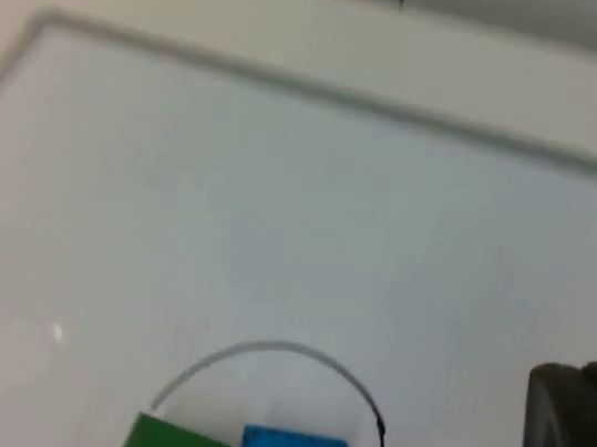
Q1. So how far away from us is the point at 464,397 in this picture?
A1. 14.4in.

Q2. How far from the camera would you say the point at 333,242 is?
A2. 16.7in.

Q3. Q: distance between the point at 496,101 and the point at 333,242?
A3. 6.2in.

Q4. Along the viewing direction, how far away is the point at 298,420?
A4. 14.6in.

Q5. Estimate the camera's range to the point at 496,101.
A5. 18.5in.

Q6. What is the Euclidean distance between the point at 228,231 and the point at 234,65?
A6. 5.6in.

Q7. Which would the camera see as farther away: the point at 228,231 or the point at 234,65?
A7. The point at 234,65.

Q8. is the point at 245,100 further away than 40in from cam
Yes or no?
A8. No.

